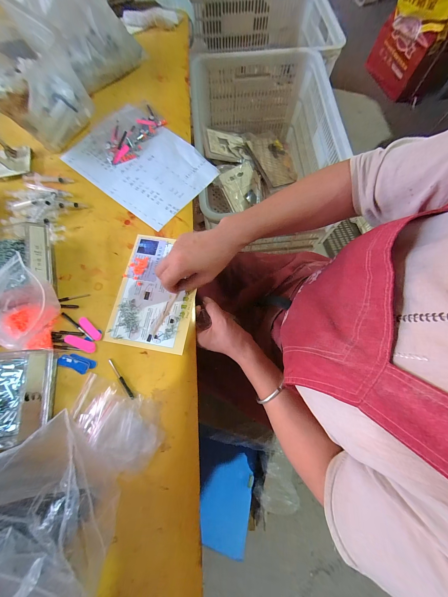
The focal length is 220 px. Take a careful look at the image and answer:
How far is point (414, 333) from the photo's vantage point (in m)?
0.18

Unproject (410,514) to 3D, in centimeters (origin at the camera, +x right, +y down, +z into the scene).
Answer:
(13.8, 16.0, 16.3)

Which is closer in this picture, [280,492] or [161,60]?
[161,60]

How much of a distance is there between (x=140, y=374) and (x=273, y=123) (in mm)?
1114

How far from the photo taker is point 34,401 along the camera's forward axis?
294 millimetres

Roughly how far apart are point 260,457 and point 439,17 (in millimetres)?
2273

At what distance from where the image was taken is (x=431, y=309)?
0.568 feet

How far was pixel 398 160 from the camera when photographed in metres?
0.27

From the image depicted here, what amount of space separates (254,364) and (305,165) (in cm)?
83.7

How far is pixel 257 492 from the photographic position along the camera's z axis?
634mm

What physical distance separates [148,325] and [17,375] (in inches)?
8.30

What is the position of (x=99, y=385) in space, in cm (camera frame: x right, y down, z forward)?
(-20.0, 14.0, 35.2)

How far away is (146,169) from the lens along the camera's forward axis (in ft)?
1.54

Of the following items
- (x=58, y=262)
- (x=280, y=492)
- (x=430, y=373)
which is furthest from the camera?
(x=280, y=492)

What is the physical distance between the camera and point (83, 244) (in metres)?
0.42

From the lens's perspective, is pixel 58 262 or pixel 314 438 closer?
pixel 314 438

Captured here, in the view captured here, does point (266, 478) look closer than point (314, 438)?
No

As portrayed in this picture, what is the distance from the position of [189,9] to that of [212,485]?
1.44 m

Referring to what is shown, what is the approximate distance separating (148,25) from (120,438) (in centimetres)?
103.0

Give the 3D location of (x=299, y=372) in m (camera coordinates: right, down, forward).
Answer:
(0.088, 0.086, 0.255)

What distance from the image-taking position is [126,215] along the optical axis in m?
0.44

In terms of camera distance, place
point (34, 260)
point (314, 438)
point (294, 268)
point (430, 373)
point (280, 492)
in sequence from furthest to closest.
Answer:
point (280, 492)
point (294, 268)
point (34, 260)
point (314, 438)
point (430, 373)

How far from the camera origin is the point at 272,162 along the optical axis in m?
0.90
